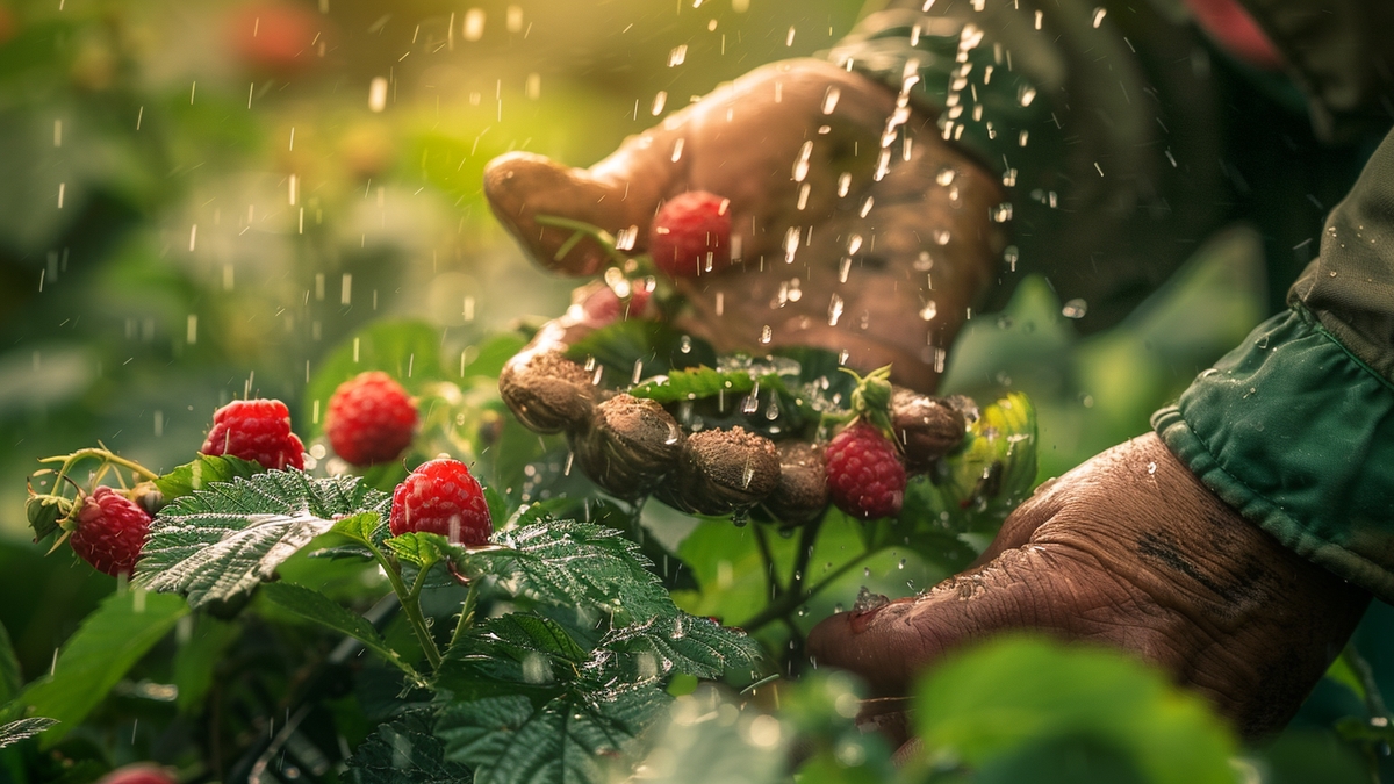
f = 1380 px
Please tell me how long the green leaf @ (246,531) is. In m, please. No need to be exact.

Approximately 0.05 m

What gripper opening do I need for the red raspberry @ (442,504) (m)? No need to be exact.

Approximately 0.02 m

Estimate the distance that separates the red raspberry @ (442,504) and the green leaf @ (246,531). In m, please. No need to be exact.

Approximately 0.04 m

